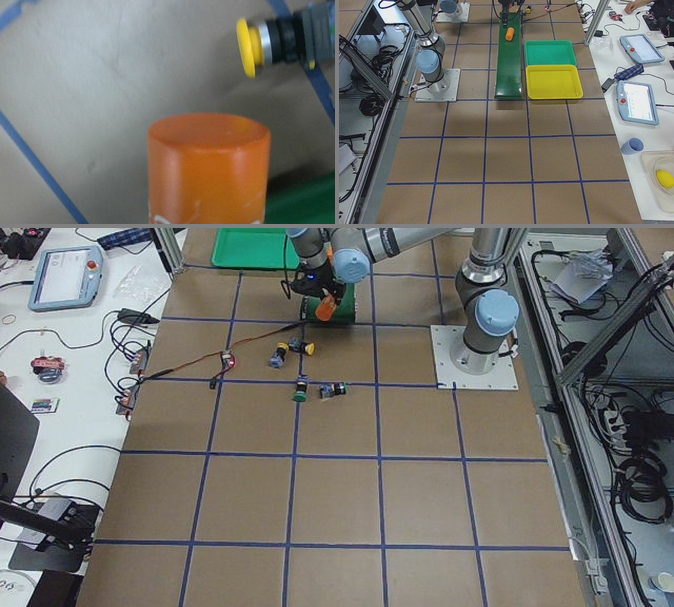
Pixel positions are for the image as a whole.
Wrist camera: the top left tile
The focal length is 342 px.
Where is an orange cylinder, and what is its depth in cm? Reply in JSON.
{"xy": [207, 211], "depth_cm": 11.0}
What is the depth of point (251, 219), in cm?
11.8
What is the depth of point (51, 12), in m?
0.26
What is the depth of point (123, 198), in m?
0.31
